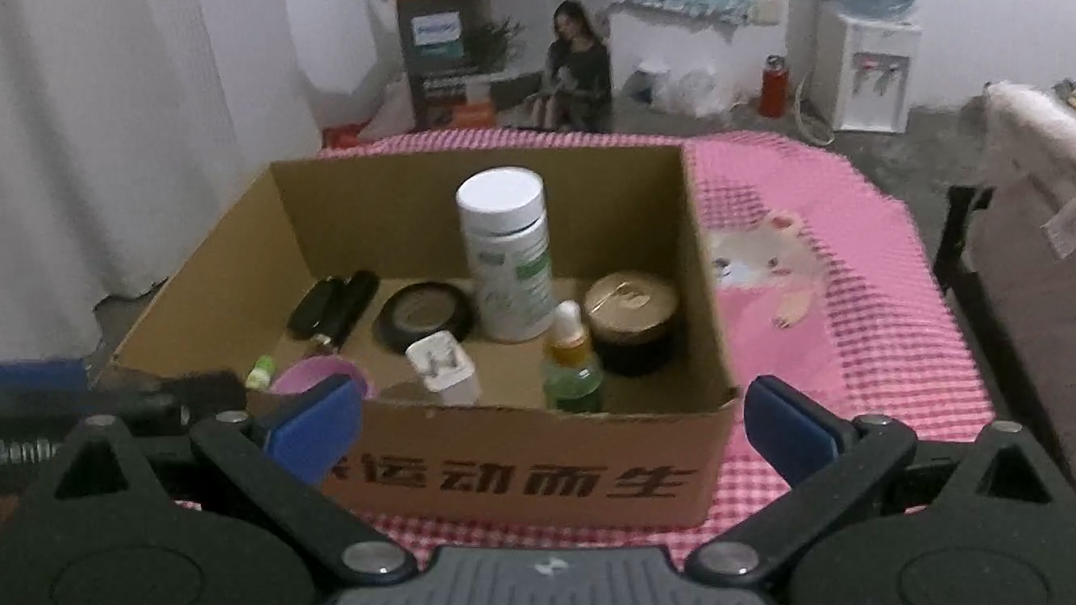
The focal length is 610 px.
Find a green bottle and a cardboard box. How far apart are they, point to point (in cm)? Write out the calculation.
Green bottle: at (571, 367), depth ≈ 30.3 cm
Cardboard box: at (504, 458), depth ≈ 24.9 cm
Offset in the image plane ≈ 4.3 cm
Depth offset = 30.3 - 24.9 = 5.4 cm
Total distance = √(offset in the image plane² + depth offset²) = √(4.3² + 5.4²) = 6.9 cm
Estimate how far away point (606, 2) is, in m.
1.146
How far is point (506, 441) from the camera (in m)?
0.239
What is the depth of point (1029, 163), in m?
0.535
